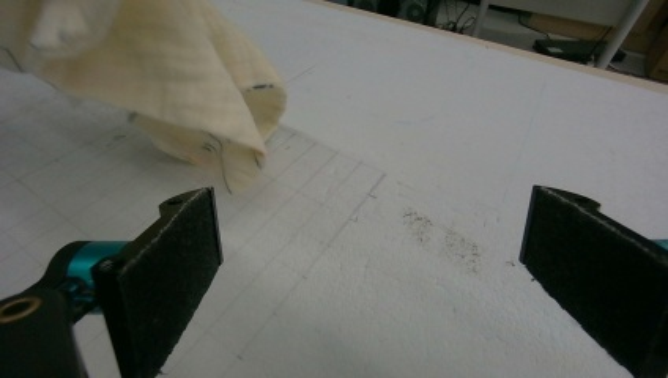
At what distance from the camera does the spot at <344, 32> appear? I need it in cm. 40.9 centimetres.
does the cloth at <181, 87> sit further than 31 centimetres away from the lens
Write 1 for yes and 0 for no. 0
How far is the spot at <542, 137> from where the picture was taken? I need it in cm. 27.2 centimetres.
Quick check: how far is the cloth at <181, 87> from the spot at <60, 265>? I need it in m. 0.108 metres.
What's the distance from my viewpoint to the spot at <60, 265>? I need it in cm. 7.0 centimetres.
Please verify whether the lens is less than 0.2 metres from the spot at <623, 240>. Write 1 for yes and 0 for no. 1
